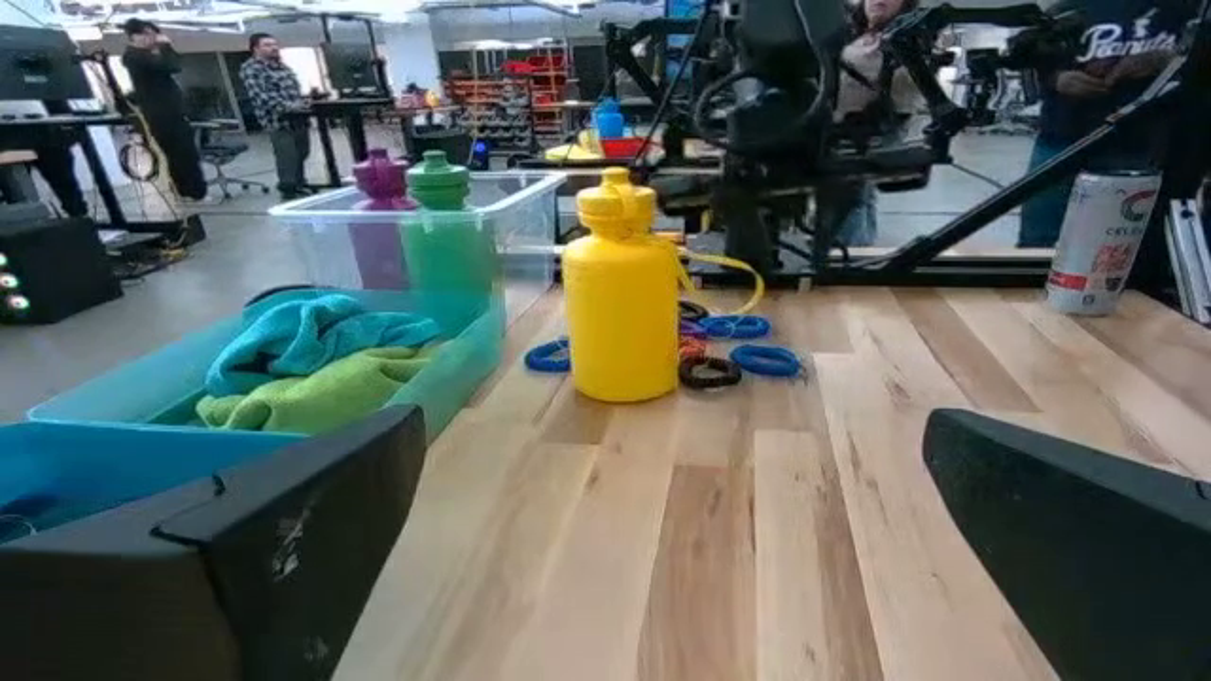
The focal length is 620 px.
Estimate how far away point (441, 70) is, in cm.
325.8
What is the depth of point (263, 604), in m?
0.06
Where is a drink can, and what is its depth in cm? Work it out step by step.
Location: (1094, 239)
Endpoints: (1075, 313), (1122, 171)
Apparent size = √((1122 − 1075)² + (313 − 171)²) = 150 px
Actual size ≈ 14.6 cm
Distance from the camera = focal length × actual size / apparent size = 620 × 14.6 / 150 = 60.3 cm
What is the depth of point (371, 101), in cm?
361.1
